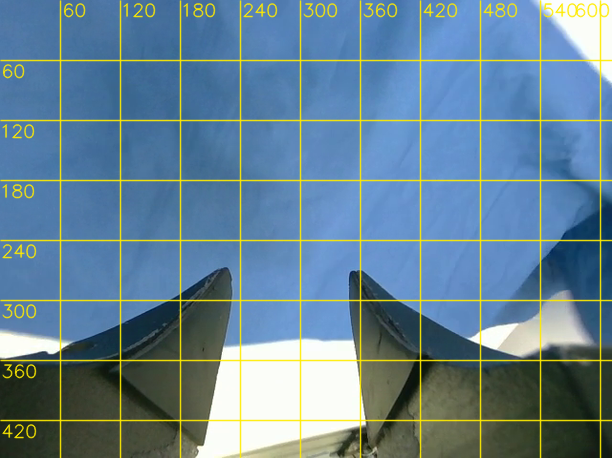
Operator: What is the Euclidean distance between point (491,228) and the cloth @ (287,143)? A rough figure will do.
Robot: 25 cm
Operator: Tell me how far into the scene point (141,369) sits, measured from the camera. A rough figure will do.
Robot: 7 cm
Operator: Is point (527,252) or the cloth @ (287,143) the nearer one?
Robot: the cloth @ (287,143)
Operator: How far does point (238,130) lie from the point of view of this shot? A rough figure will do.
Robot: 21 cm
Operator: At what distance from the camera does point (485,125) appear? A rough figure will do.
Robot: 29 cm
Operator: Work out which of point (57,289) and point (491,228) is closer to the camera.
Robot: point (57,289)
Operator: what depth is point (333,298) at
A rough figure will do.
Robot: 29 cm
